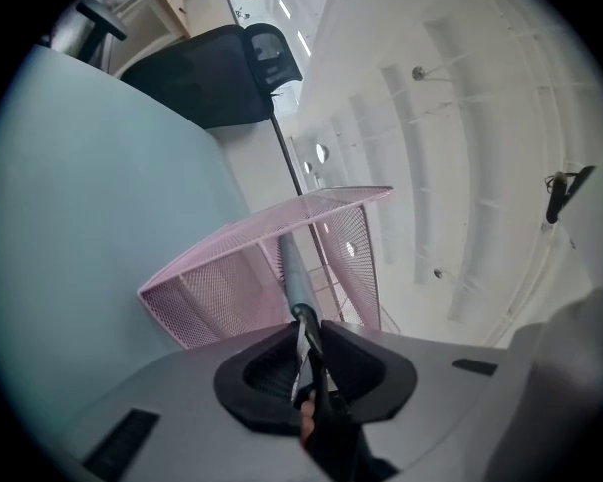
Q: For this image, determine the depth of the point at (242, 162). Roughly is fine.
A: ~23 inches.
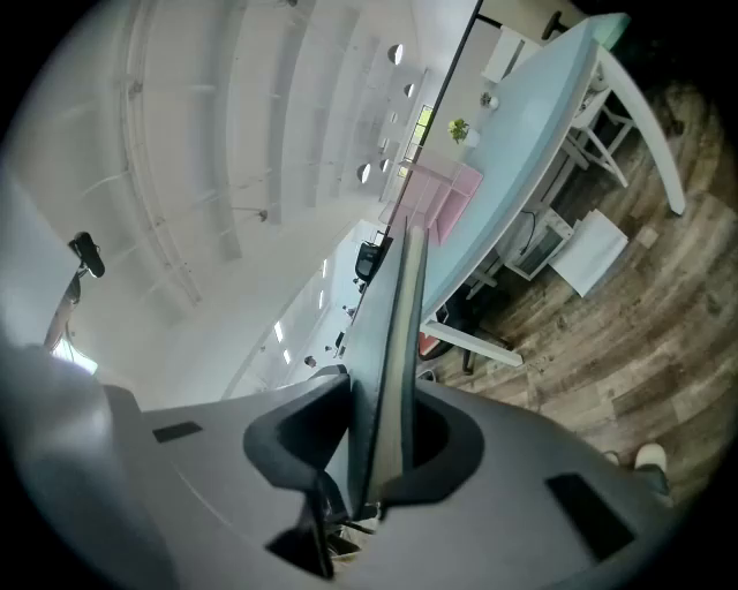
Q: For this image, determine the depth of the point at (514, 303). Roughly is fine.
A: ~38 inches.
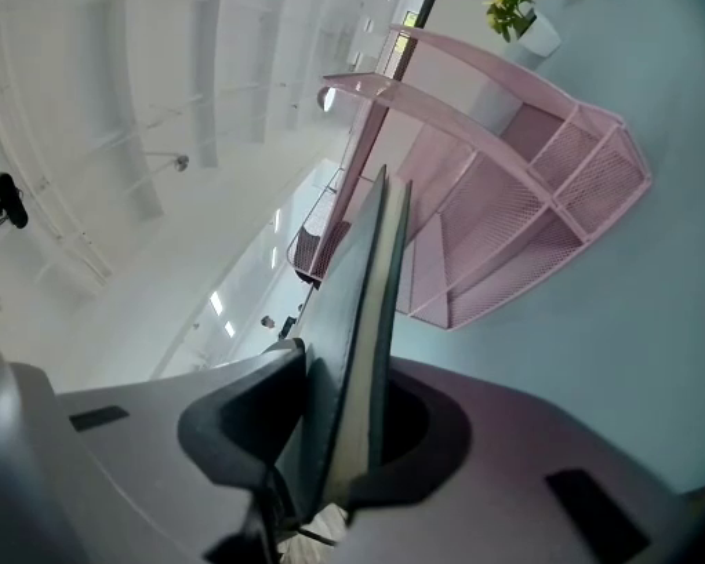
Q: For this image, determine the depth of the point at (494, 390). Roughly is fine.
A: ~3 inches.
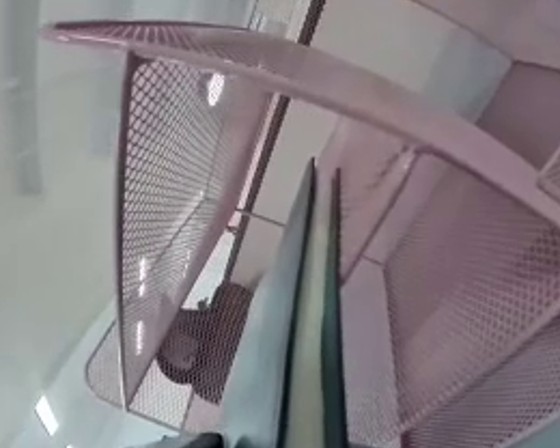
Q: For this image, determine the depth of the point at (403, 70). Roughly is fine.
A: ~22 inches.
